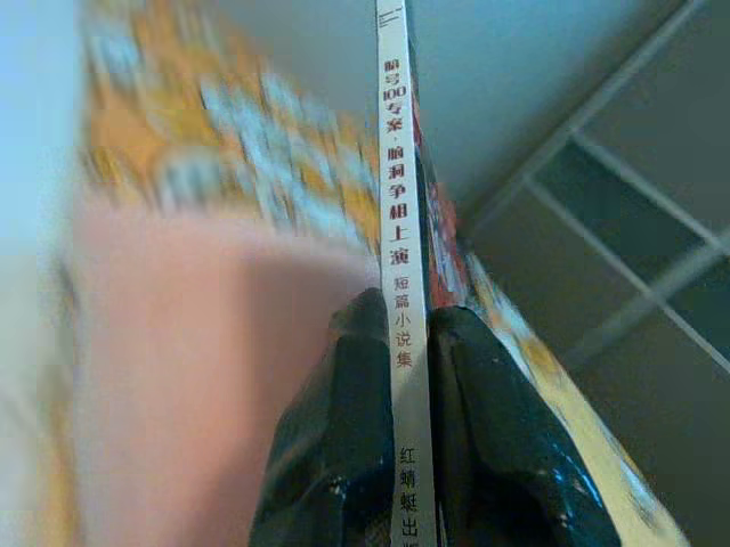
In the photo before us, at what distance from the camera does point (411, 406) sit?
8.0 cm

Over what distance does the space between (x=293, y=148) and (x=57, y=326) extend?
1.871ft

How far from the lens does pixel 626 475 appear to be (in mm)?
719

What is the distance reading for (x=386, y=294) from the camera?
94 millimetres

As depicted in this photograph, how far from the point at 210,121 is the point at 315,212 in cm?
20.0

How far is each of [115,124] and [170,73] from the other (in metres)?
0.24

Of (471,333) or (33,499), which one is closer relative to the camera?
(471,333)

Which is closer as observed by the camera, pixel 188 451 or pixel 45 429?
pixel 188 451

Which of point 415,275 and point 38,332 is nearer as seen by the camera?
point 415,275

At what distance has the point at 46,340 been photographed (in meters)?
0.28

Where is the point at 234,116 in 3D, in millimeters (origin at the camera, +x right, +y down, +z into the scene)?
(-209, -250, 734)

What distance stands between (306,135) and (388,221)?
0.83m

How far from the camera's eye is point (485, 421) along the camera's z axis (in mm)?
64

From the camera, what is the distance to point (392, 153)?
0.364 feet

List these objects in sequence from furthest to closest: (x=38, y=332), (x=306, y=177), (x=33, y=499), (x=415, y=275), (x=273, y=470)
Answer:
(x=306, y=177), (x=38, y=332), (x=33, y=499), (x=415, y=275), (x=273, y=470)

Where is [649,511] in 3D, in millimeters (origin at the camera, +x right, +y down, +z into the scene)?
(424, 355, 686)

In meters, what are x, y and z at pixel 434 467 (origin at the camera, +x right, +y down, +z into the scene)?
(0.011, 0.032, 0.075)

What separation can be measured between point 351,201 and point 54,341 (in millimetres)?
576

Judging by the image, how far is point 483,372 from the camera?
71mm

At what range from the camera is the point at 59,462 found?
0.24m

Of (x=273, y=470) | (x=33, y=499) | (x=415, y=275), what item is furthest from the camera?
(x=33, y=499)

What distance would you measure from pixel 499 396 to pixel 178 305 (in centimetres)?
21.6

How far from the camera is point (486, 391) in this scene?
67 mm
